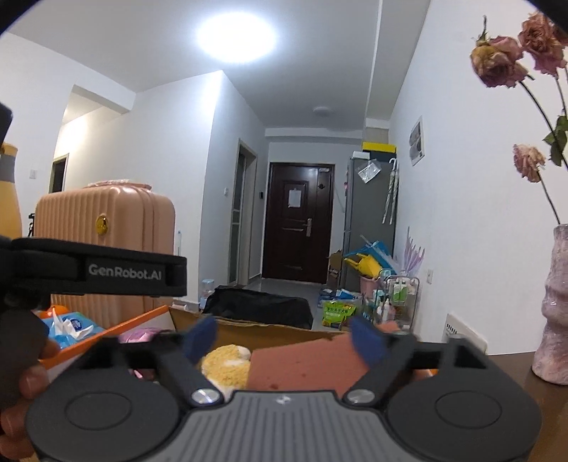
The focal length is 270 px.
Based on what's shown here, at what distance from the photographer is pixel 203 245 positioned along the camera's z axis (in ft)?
8.90

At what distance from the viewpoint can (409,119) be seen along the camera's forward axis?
203.7 cm

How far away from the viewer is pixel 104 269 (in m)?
0.09

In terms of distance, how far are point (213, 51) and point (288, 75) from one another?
0.93 meters

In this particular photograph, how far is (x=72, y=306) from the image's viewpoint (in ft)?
1.11

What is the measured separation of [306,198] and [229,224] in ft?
5.69

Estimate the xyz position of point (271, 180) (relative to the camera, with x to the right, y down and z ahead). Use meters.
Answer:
(-0.235, -1.357, 4.650)

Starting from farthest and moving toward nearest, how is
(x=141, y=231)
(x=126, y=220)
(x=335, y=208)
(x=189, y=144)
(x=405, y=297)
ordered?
1. (x=335, y=208)
2. (x=189, y=144)
3. (x=405, y=297)
4. (x=141, y=231)
5. (x=126, y=220)

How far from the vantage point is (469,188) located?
99.7cm

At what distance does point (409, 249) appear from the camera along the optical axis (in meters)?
2.04

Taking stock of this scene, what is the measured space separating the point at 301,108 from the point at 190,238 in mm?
2476

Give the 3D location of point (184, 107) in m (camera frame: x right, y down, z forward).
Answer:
(-1.152, -1.700, 2.538)

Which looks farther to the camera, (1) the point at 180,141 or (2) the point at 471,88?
(1) the point at 180,141

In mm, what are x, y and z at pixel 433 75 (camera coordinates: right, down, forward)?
(1013, -1223, 1269)

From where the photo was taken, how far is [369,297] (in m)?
2.27

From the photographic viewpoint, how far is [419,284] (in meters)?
1.67

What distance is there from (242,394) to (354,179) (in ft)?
9.52

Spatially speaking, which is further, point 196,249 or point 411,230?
point 196,249

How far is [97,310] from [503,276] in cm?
112.3

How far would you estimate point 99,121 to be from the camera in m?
2.82

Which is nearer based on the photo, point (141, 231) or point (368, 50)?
point (141, 231)

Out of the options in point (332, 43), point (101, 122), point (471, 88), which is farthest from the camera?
point (101, 122)

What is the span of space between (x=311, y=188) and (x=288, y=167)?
0.56 m
